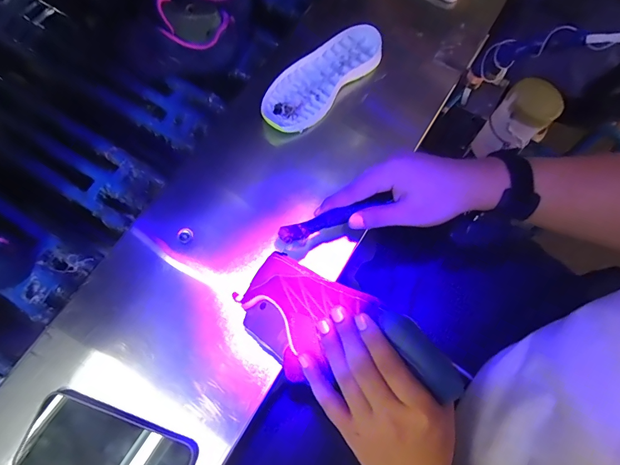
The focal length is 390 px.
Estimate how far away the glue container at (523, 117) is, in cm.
60.7
